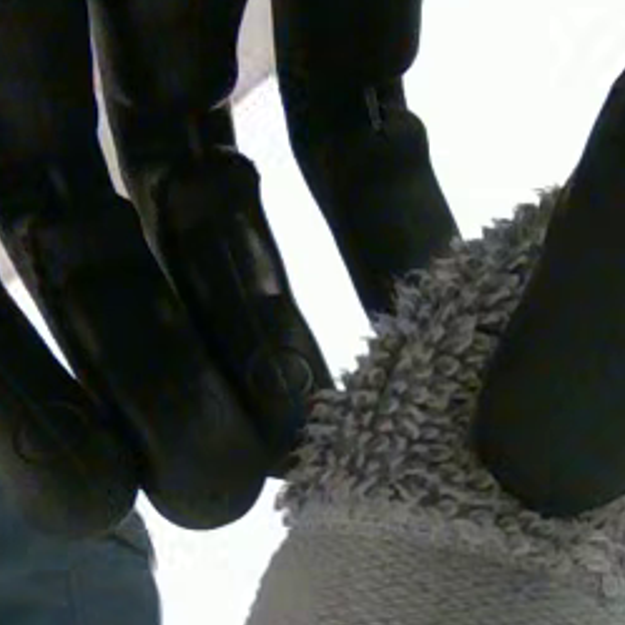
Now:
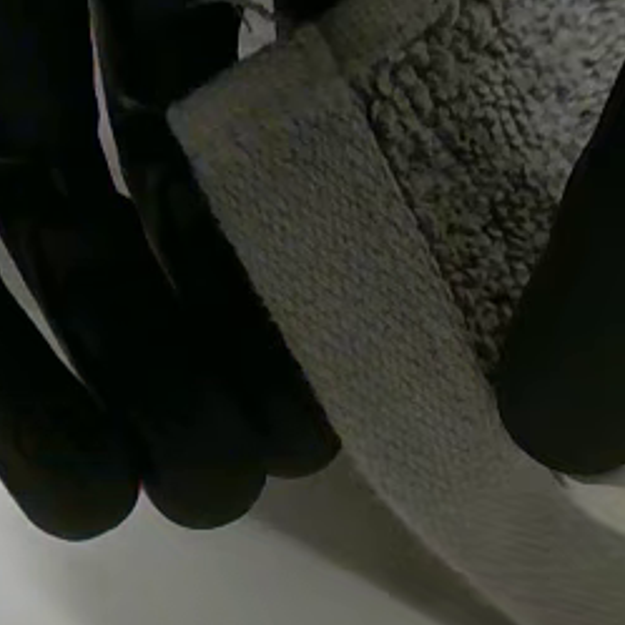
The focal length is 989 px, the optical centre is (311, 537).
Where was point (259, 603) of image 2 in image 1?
out of view
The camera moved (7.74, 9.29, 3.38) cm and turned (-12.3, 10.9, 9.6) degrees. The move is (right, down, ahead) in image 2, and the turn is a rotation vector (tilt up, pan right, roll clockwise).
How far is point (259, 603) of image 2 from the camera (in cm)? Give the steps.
In image 1: out of view, so can't triangulate
Depth ≈ 20.0 cm
